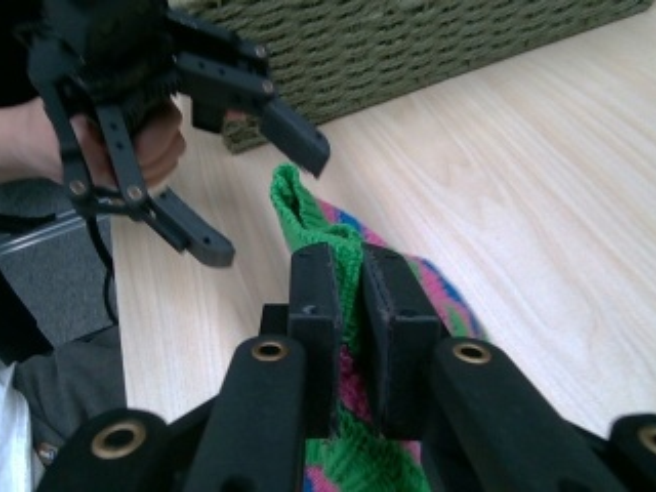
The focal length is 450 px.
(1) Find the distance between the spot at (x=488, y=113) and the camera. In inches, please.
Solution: 14 in
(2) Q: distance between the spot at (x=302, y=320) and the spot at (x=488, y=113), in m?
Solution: 0.32 m
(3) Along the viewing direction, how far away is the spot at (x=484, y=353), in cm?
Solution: 7 cm
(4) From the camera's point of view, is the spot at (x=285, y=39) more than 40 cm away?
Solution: no
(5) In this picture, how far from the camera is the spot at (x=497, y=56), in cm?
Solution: 38 cm
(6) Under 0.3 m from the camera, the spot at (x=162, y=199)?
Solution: yes
